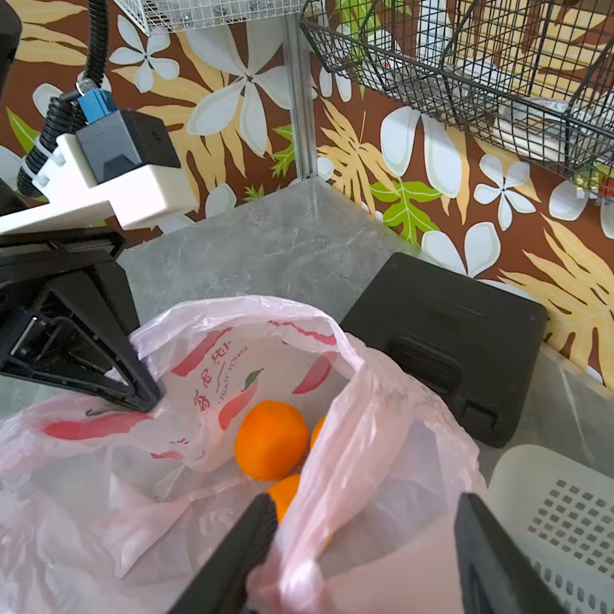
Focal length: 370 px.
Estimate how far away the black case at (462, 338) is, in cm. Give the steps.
Actual span ≈ 23.4 cm
Edge pixels: (378, 273), (527, 387)
Span in pixels = √((527 - 378)² + (387 - 273)²) = 188 px
Distance = focal length · actual span / span in pixels = 370 · 23.4 / 188 = 46.1 cm
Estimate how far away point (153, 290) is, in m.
0.60
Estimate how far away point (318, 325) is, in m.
0.21
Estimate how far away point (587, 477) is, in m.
0.31
